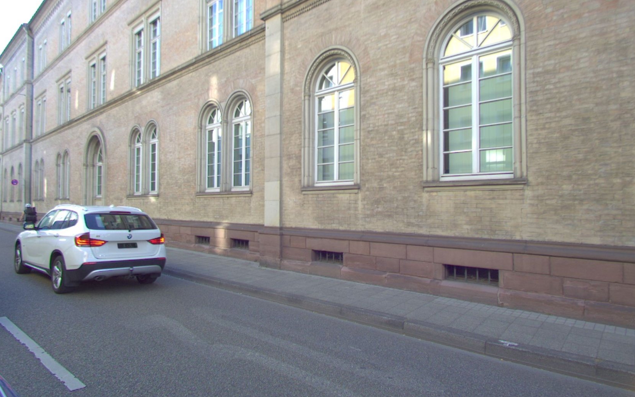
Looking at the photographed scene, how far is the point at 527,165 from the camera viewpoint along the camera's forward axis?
5.51 m

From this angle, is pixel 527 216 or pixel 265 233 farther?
pixel 265 233

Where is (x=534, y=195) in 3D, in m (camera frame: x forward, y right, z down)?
(5.49, 3.02, -0.04)

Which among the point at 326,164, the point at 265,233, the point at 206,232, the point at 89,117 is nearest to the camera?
the point at 326,164

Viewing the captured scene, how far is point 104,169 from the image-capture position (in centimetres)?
1698

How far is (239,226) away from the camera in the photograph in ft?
34.0

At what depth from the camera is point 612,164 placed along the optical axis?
4.93m

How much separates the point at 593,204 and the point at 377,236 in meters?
3.24

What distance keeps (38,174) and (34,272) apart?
23.1 meters

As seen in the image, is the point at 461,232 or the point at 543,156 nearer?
the point at 543,156

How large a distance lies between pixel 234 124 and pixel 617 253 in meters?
9.11

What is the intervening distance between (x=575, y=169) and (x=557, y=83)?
116 centimetres

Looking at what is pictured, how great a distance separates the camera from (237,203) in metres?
10.5

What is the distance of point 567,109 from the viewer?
17.1 ft

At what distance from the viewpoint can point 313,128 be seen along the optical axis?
27.6 ft

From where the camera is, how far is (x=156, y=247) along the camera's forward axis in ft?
21.1

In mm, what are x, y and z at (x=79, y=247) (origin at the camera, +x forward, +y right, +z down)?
(5890, -3754, 743)

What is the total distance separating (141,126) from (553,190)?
13864mm

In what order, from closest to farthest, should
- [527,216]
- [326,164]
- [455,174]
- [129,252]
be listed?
[527,216]
[129,252]
[455,174]
[326,164]

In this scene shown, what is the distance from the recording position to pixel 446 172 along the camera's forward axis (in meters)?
6.56

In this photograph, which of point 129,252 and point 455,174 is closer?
point 129,252

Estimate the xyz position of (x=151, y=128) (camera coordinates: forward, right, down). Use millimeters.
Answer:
(14382, -6358, -2614)

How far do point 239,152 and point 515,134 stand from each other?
24.8ft
